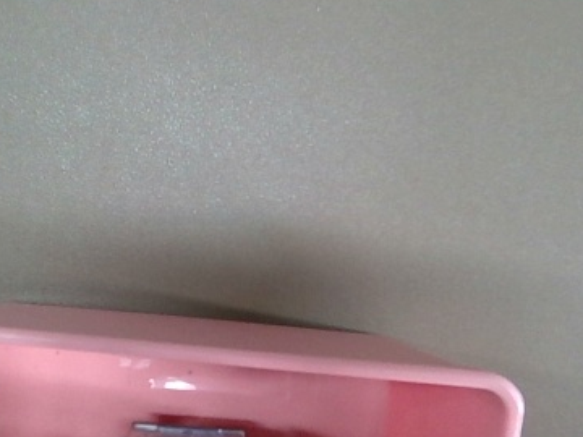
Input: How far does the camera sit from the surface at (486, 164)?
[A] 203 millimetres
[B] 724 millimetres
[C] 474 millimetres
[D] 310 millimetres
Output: A
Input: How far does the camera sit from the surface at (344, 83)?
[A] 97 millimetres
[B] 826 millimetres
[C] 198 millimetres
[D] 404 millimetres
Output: C
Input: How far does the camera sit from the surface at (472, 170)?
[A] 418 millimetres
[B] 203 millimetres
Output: B
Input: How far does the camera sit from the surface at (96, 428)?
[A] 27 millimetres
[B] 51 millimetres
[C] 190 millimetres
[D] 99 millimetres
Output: C
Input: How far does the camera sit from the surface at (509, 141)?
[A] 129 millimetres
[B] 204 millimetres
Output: B
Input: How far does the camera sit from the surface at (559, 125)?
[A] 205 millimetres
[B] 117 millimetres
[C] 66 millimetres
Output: A
